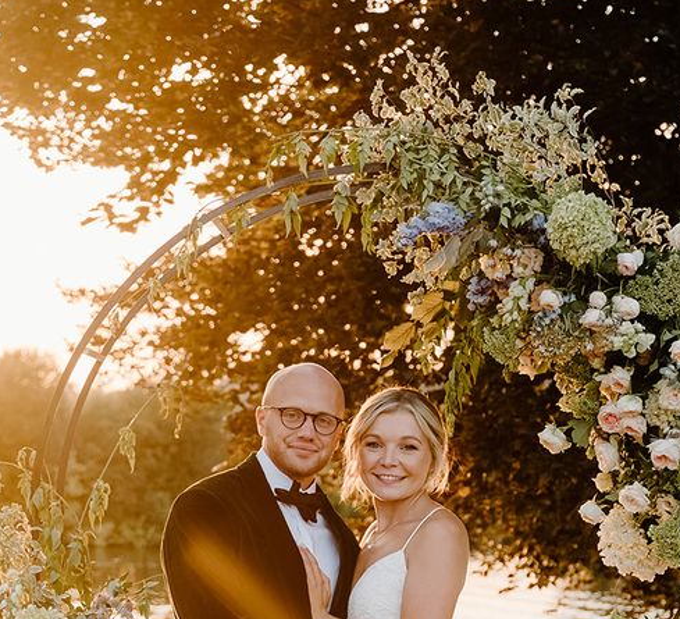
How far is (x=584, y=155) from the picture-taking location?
590 centimetres

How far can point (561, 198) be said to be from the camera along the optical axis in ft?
19.3

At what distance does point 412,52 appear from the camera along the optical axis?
1098 centimetres

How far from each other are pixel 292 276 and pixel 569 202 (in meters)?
5.90

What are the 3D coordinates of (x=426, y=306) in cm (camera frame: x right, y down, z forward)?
(35, -1, 629)

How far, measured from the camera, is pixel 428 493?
5.71 meters

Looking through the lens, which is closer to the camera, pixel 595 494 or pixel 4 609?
pixel 4 609

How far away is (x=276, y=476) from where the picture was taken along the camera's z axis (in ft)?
18.6

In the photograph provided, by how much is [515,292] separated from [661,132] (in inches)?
207

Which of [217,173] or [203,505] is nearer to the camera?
[203,505]

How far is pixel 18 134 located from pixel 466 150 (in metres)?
7.23

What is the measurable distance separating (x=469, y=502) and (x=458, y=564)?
6.08 metres

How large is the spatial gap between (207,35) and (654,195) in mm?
3439

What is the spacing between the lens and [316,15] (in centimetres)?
1110

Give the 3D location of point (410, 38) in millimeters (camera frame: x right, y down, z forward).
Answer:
(499, -1910, 11007)

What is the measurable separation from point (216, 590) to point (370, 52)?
613 centimetres

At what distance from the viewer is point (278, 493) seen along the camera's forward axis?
18.3ft

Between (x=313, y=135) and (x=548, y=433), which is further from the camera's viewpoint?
(x=313, y=135)

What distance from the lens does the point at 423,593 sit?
5409mm

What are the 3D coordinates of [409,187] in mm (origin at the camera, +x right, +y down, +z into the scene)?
(272, -478, 6130)

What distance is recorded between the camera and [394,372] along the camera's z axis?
10.8 meters
